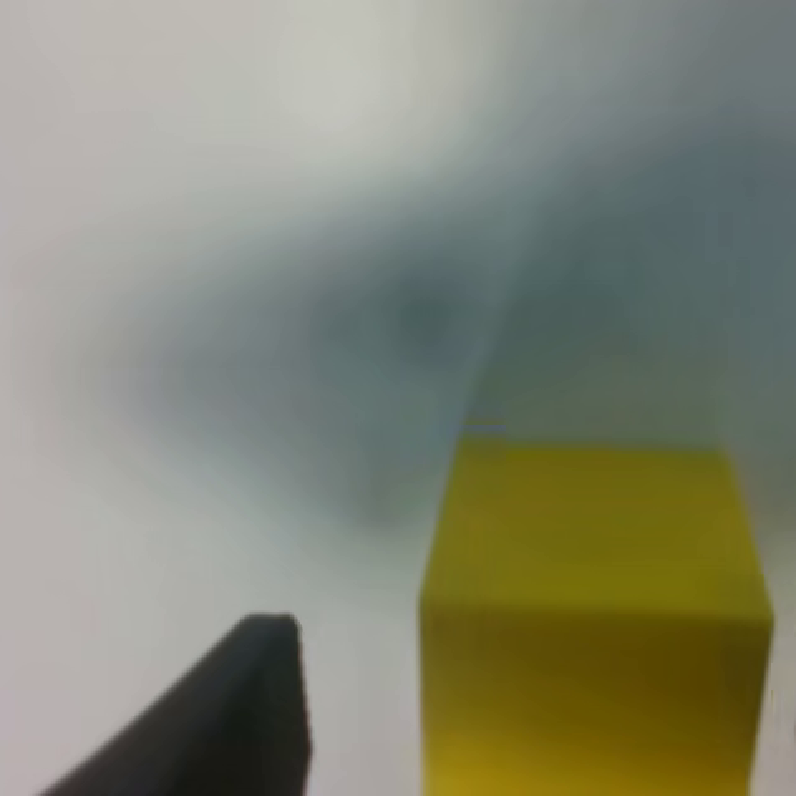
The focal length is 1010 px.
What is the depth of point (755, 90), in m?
0.13
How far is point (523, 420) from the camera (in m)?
0.15
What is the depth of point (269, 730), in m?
0.11
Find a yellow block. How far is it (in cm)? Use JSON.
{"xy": [596, 612], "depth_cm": 11.1}
